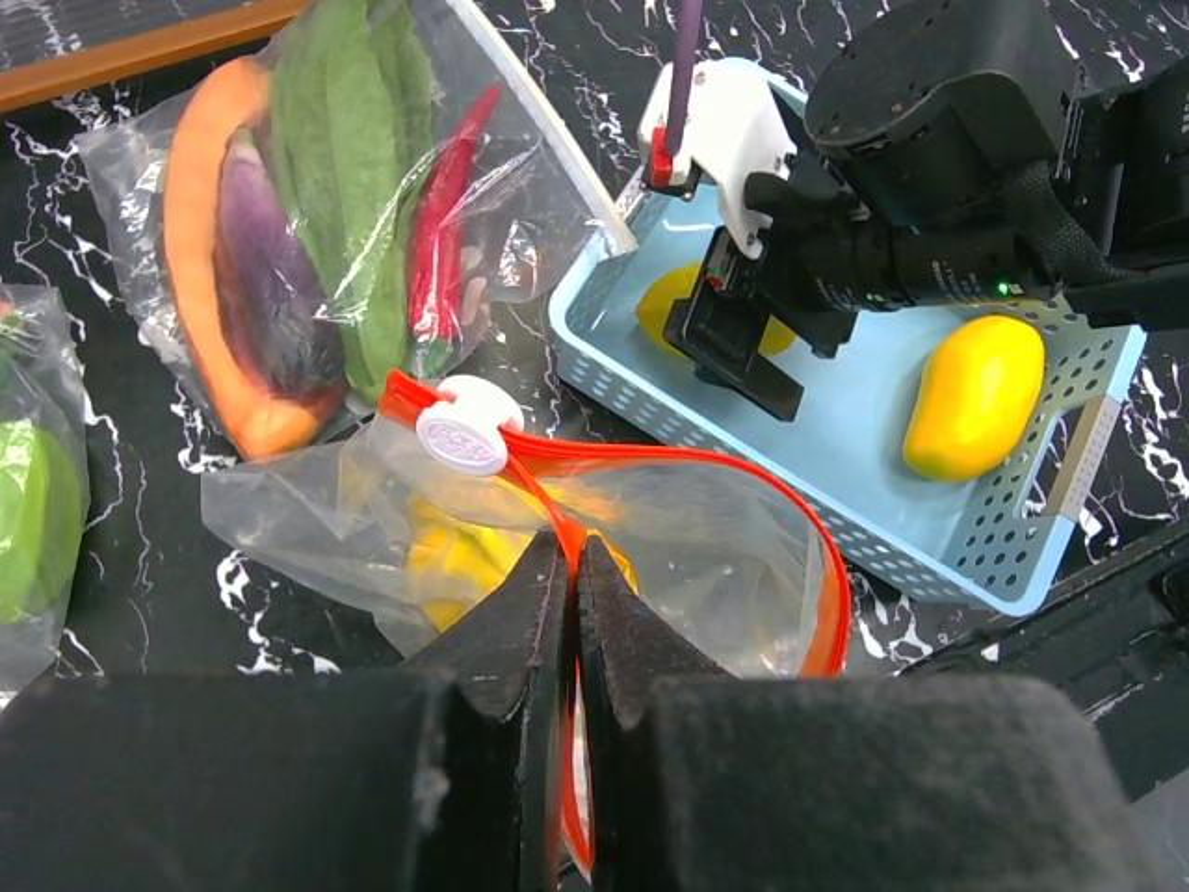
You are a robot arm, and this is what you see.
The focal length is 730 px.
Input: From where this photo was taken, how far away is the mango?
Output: 427 millimeters
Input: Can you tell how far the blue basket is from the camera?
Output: 380 millimeters
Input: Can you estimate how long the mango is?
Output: 109 millimeters
